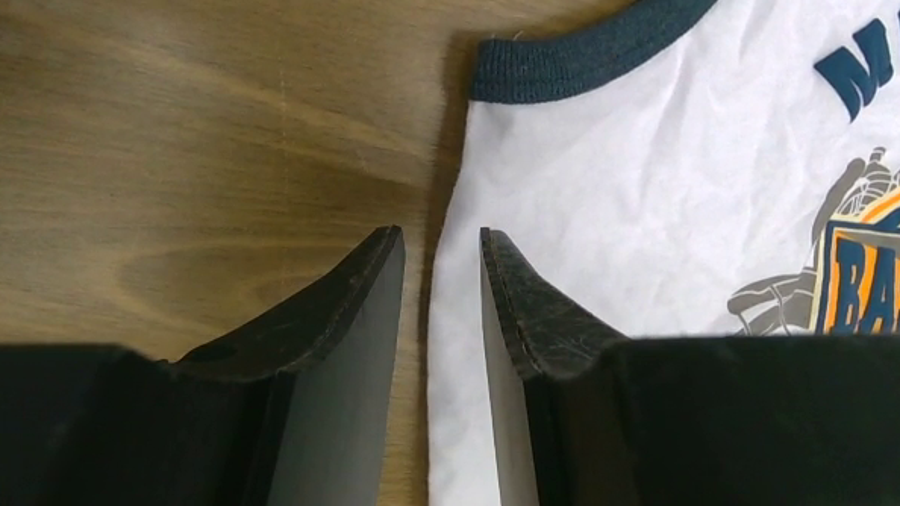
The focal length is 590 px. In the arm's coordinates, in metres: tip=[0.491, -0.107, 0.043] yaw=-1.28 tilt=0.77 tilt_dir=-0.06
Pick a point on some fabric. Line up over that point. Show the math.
Fabric: at (712, 159)
Going straight down, the gripper lands at: (418, 219)
Offset right in the picture ≈ 0.099 m
Offset up in the picture ≈ 0.013 m
Picture right, in the arm's axes = (cos(yaw), sin(yaw)) = (cos(-1.28), sin(-1.28)) = (0.287, -0.958)
Picture up, in the arm's axes = (-sin(yaw), cos(yaw)) = (0.958, 0.287)
Move = offset right · picture right + offset up · picture up = 0.099 · (0.287, -0.958) + 0.013 · (0.958, 0.287) = (0.041, -0.091) m
Target = tip + move = (0.491, -0.107) + (0.041, -0.091) = (0.532, -0.198) m
Distance to move = √(0.041² + (-0.091)²) = 0.100 m
Lined up before the move (within 0.02 m)? 0.100 ≥ 0.02, so no
